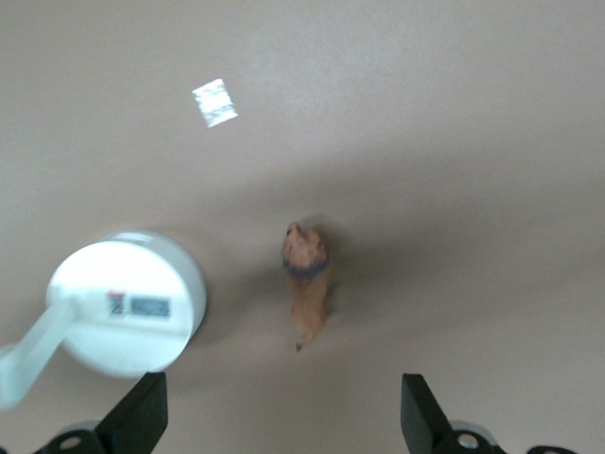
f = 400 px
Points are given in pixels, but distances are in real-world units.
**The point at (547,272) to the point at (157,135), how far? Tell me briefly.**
About 13.4 inches.

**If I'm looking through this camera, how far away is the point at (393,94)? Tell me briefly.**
11.8 inches, roughly.

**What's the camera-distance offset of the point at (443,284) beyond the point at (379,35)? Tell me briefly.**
Estimated 1.8 inches.

